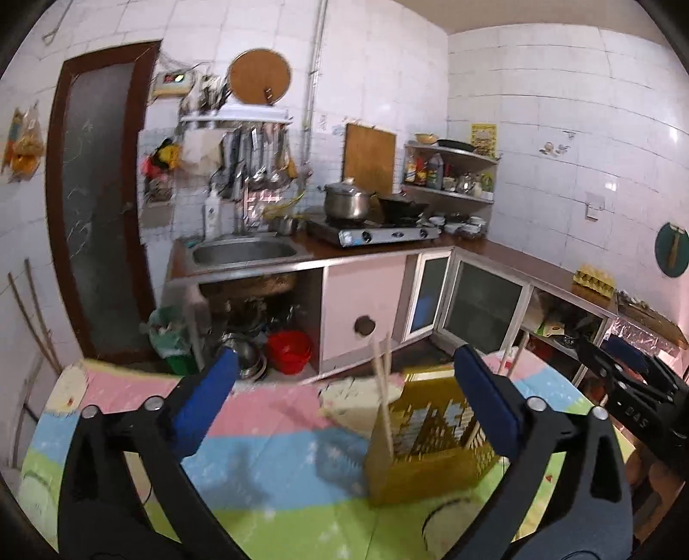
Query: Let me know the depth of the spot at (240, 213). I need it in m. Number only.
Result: 1.32
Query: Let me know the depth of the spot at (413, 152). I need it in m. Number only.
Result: 1.84
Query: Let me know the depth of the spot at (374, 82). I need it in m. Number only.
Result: 1.49
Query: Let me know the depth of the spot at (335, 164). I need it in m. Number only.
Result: 1.58
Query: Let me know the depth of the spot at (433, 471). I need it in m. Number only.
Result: 0.20
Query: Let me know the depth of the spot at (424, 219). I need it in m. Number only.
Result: 2.10
